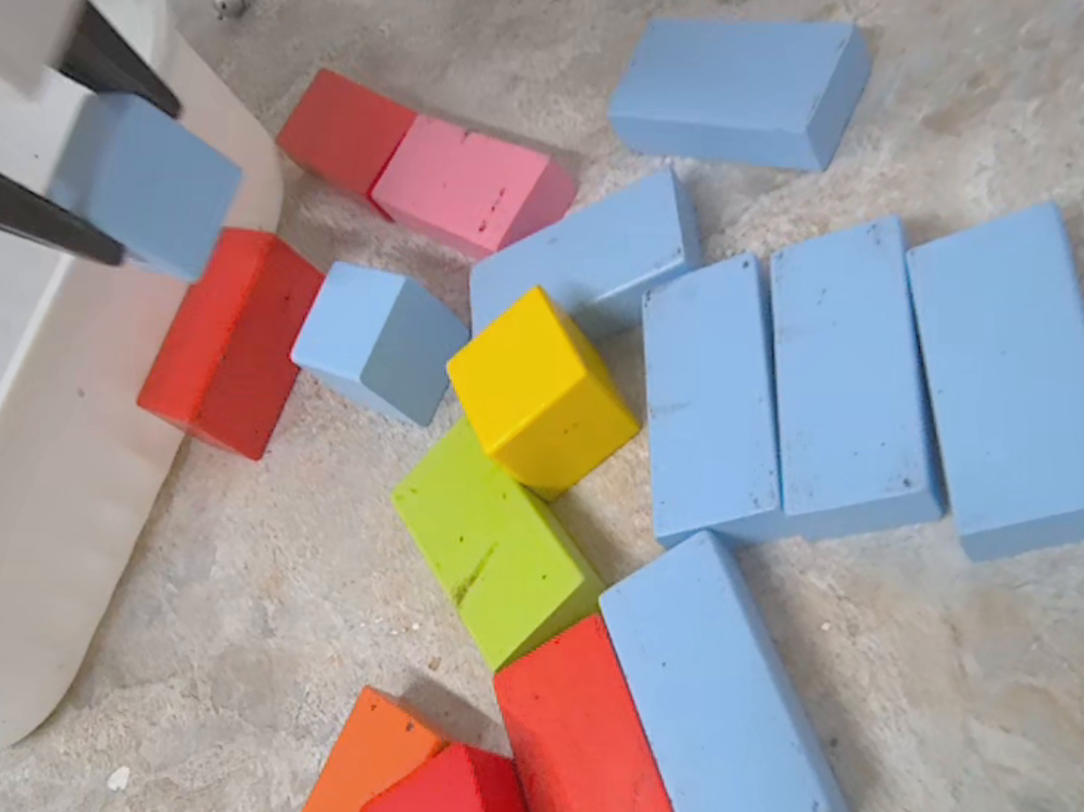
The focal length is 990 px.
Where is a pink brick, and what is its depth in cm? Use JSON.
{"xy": [474, 188], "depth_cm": 28.5}
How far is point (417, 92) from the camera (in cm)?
34.1
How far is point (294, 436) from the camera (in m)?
0.312
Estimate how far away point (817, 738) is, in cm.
19.5
